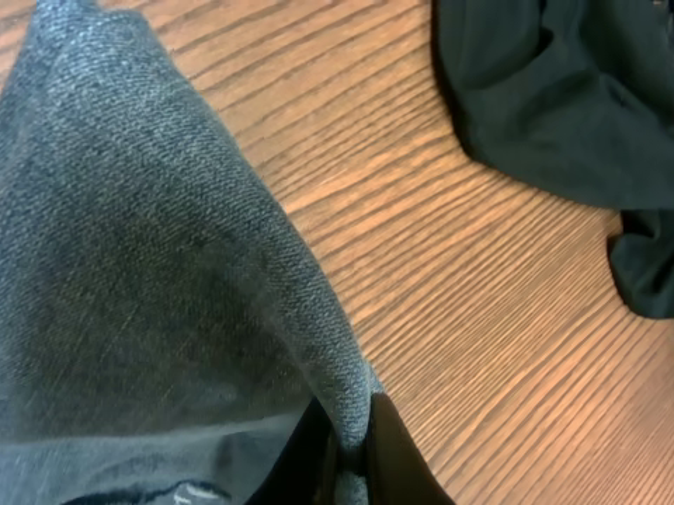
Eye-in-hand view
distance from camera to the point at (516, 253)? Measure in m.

0.282

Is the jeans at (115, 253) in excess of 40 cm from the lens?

no

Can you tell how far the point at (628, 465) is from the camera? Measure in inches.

12.9

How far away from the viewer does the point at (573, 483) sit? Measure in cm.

30.5

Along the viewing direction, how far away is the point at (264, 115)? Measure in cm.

21.7

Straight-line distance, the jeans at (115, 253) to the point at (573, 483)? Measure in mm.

320

